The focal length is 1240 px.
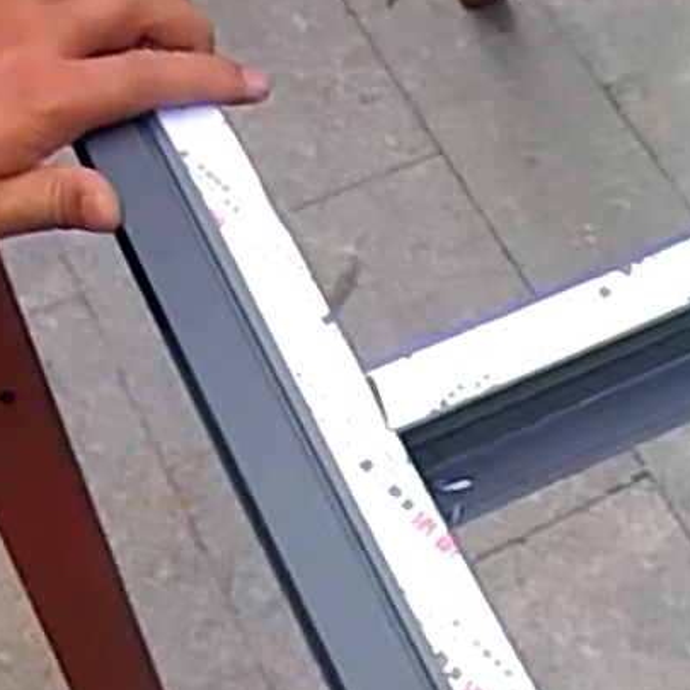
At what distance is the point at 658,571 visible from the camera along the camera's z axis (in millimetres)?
1687

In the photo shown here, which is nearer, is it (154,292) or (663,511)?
(154,292)

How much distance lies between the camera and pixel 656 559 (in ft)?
5.555

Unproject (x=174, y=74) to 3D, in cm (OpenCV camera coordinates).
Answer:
(-7.0, -11.2, 51.3)

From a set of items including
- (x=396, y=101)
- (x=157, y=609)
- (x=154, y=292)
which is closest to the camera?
(x=154, y=292)

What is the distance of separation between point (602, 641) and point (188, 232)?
1293 mm

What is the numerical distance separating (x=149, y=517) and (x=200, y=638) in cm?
18.4

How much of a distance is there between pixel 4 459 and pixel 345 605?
58.7 cm

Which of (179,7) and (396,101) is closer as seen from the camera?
(179,7)

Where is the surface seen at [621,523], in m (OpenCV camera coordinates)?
(0.376, 0.245, 1.714)

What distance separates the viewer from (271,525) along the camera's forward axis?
443mm

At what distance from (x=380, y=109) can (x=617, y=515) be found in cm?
74.7

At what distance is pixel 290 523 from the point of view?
44.2cm

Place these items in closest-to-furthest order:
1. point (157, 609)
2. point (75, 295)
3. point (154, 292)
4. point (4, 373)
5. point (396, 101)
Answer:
1. point (154, 292)
2. point (4, 373)
3. point (157, 609)
4. point (75, 295)
5. point (396, 101)

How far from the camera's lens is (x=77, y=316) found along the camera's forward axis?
1.818 meters

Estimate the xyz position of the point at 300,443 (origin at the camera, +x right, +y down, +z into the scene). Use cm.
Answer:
(-1.6, 3.6, 45.1)

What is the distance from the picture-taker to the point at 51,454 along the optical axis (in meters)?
0.979

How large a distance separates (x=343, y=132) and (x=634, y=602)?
86.6 cm

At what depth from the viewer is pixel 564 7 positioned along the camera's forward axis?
6.735 feet

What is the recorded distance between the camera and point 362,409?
458mm

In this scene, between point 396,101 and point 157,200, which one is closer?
point 157,200

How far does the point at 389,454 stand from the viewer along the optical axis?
0.450 m

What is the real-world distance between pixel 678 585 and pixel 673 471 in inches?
6.28
